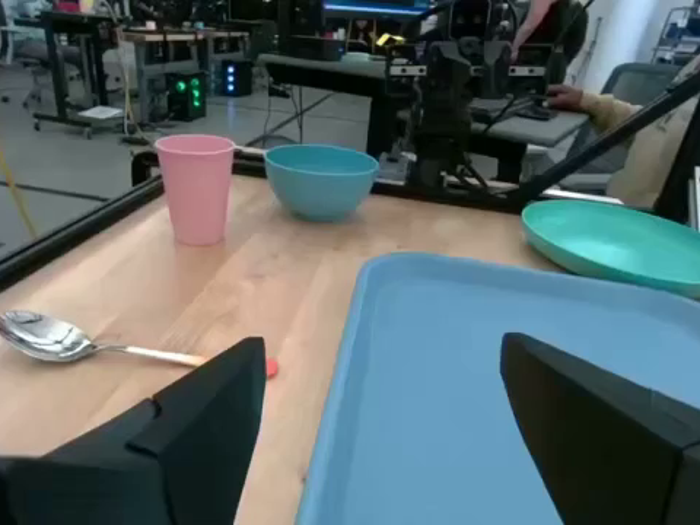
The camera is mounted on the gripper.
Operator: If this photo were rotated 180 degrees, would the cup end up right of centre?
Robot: Yes.
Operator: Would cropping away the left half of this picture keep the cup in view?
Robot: No.
